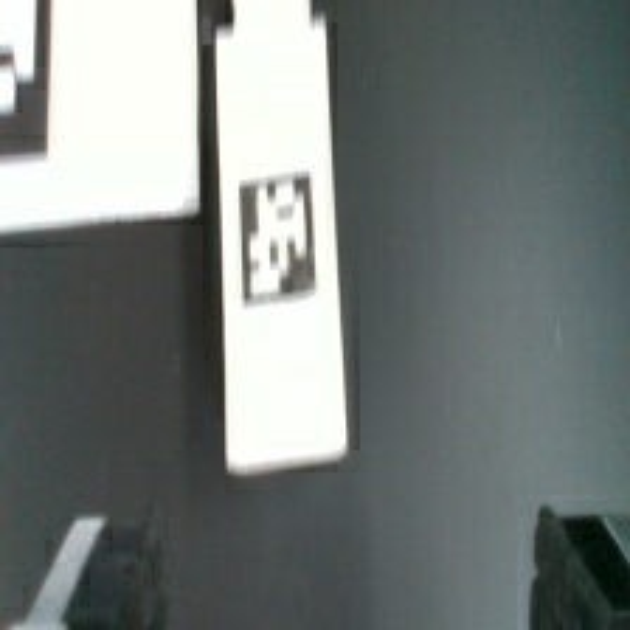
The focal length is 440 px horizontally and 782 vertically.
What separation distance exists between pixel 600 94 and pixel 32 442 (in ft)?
0.65

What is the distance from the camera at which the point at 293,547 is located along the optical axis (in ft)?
0.45

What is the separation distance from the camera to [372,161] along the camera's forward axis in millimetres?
148

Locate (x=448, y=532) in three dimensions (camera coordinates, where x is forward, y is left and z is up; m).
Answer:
(0.139, -0.040, -0.039)

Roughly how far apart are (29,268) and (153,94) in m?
0.05

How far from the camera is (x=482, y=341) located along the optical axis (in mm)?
145

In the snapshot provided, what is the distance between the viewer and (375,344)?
14.4 centimetres

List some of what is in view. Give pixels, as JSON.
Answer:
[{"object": "long leg", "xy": [282, 240]}]

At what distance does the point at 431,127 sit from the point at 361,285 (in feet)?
0.13

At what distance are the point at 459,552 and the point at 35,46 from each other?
165mm

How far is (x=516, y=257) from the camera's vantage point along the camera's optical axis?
148mm

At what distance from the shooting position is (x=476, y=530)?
140 mm

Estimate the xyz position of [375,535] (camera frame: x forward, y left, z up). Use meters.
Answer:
(0.138, -0.017, -0.040)

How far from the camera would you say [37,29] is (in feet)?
0.48

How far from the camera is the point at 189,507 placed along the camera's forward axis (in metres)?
0.14
